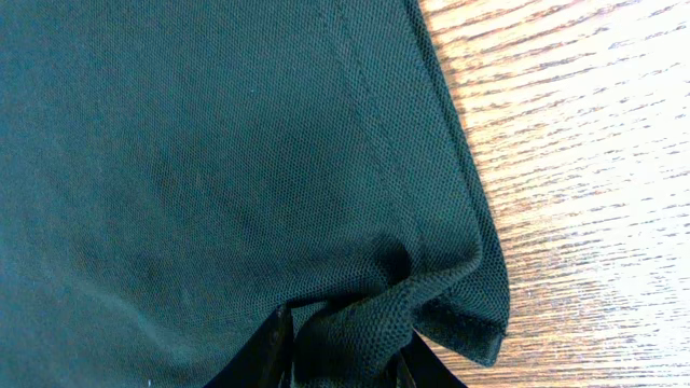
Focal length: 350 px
In the plane at right angles to the fingers, the tool must move to align with the dark fabric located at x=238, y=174 by 0.032m left and 0.032m up.
From the lens, the dark fabric is about 0.107m away.
